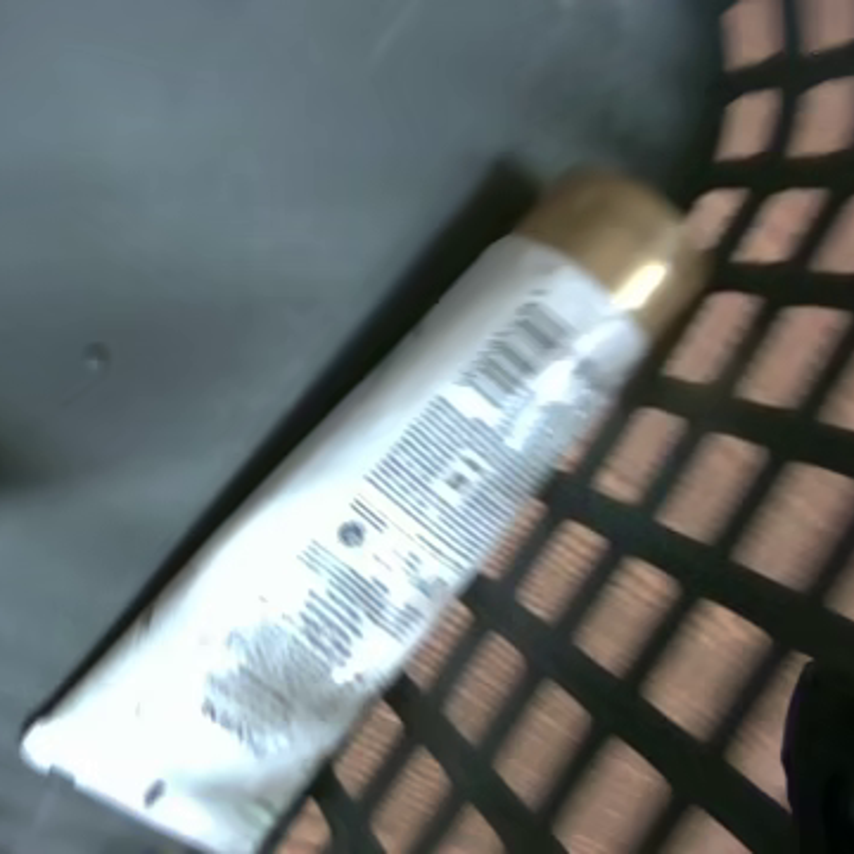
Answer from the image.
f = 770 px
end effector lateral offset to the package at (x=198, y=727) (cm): left by 4.5
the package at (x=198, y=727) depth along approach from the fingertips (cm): 8.0
